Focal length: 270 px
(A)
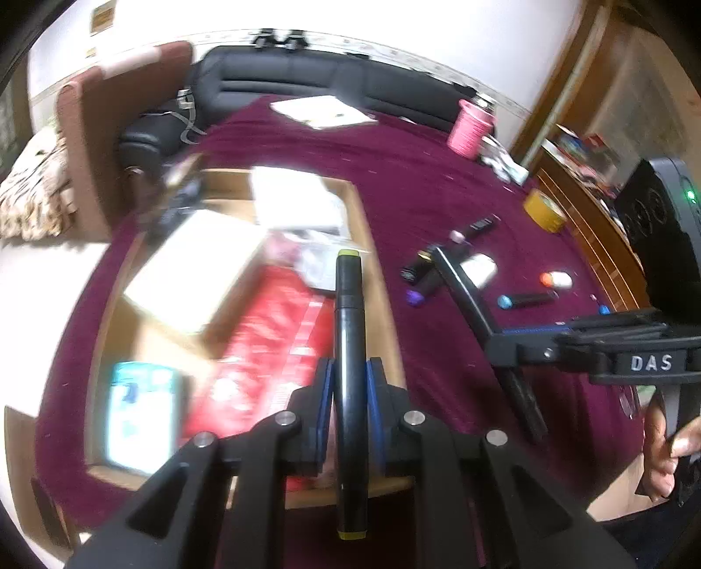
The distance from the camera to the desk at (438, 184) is 0.438m.
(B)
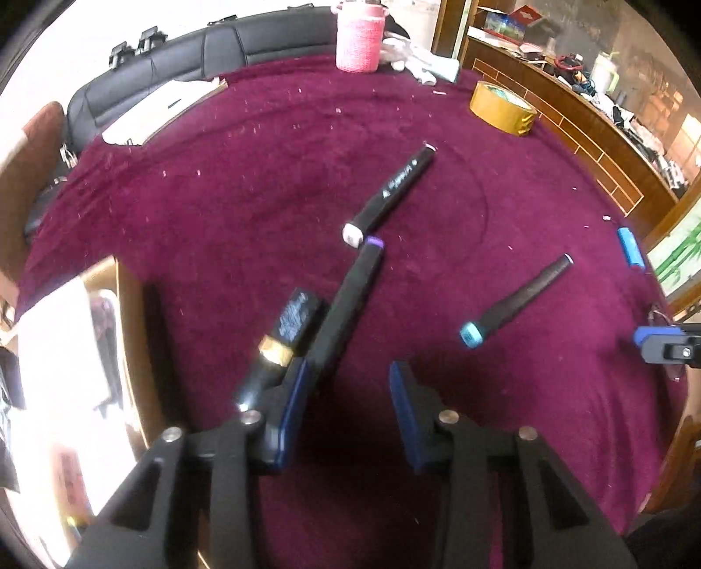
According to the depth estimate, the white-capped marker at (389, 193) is 0.189m from the camera.
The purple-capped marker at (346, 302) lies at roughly 0.147m from the camera.
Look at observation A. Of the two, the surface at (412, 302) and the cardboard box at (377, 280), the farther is the surface at (412, 302).
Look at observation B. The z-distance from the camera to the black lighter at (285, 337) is 0.132m.
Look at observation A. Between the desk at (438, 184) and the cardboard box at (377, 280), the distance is 0.324m.
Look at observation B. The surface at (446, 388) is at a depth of 0.141m.
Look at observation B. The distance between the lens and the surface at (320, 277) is 0.168m.
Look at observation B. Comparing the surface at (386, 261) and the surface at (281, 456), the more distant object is the surface at (386, 261).
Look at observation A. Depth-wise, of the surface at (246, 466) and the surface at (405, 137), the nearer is the surface at (246, 466).
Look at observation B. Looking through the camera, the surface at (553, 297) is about 0.175m away.
